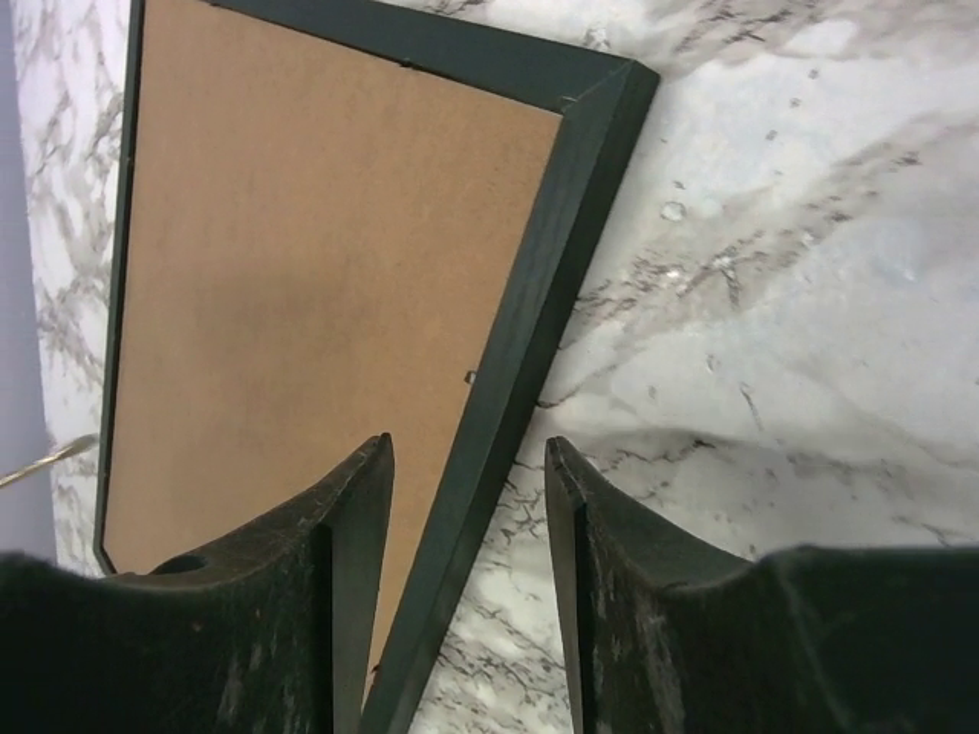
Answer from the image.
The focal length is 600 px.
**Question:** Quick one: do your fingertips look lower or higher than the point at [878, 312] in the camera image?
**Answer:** The fingertips are lower in the camera image.

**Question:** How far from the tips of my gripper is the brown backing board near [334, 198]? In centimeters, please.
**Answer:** It measures 13.2cm.

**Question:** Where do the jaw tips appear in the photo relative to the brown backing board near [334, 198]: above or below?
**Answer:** The jaw tips appear below the brown backing board near [334, 198] in the photo.

